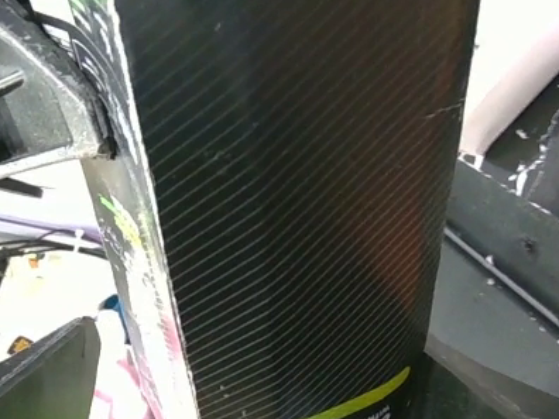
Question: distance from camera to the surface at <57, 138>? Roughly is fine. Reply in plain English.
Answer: The surface at <57, 138> appears at a camera distance of 0.15 m.

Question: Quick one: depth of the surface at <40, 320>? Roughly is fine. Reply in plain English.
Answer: The scene depth at the surface at <40, 320> is 0.74 m.

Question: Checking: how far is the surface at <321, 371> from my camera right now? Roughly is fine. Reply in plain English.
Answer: Looking through the camera, the surface at <321, 371> is about 0.10 m away.

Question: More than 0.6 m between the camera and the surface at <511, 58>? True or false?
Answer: false

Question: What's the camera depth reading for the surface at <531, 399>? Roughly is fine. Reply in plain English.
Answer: The surface at <531, 399> lies at roughly 0.09 m from the camera.

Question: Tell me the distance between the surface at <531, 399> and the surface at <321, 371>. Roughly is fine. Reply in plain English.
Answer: Going straight from the surface at <531, 399> to the surface at <321, 371> covers 0.04 m.

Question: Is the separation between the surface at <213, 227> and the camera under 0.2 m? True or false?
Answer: true

